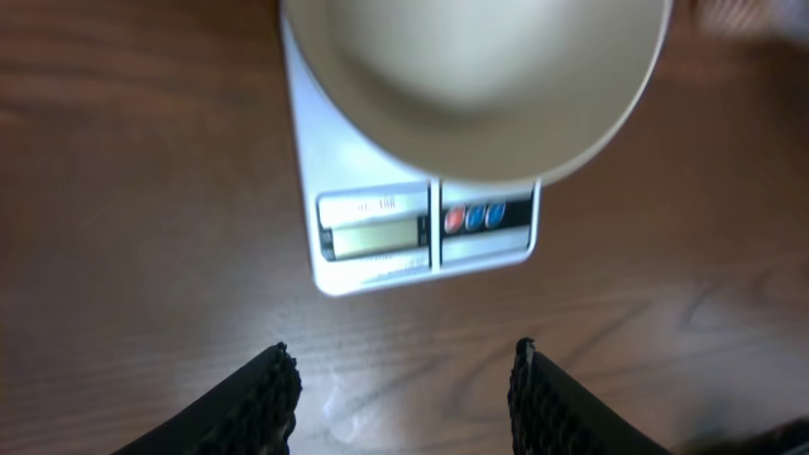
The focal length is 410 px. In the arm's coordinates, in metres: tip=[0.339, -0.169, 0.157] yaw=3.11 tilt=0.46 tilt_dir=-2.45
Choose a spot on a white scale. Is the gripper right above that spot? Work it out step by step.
White scale: pixel (406, 228)
Going straight down, the gripper lands at: (315, 249)
Offset right in the image ≈ 0.054 m
Offset up in the image ≈ 0.010 m
Image right, in the arm's axes = (cos(yaw), sin(yaw)) = (cos(3.11), sin(3.11)) = (-1.000, 0.032)
Image up, in the arm's axes = (-sin(yaw), cos(yaw)) = (-0.032, -1.000)
Move = offset right · image right + offset up · image up = 0.054 · (-1.000, 0.032) + 0.010 · (-0.032, -1.000) = (-0.054, -0.008) m
New position = tip + move = (0.339, -0.169) + (-0.054, -0.008) = (0.285, -0.177) m
Distance to move = √((-0.054)² + (-0.008)²) = 0.055 m
Lined up (within 0.02 m)? 0.055 ≥ 0.02, so no
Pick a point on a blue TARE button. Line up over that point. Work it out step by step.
Blue TARE button: pixel (496, 212)
Going straight down, the gripper lands at: (315, 249)
Offset right in the image ≈ 0.114 m
Offset up in the image ≈ 0.018 m
Image right, in the arm's axes = (cos(yaw), sin(yaw)) = (cos(3.11), sin(3.11)) = (-1.000, 0.032)
Image up, in the arm's axes = (-sin(yaw), cos(yaw)) = (-0.032, -1.000)
Move = offset right · image right + offset up · image up = 0.114 · (-1.000, 0.032) + 0.018 · (-0.032, -1.000) = (-0.115, -0.014) m
New position = tip + move = (0.339, -0.169) + (-0.115, -0.014) = (0.224, -0.183) m
Distance to move = √((-0.115)² + (-0.014)²) = 0.116 m
Already lined up (within 0.02 m)? 0.116 ≥ 0.02, so no
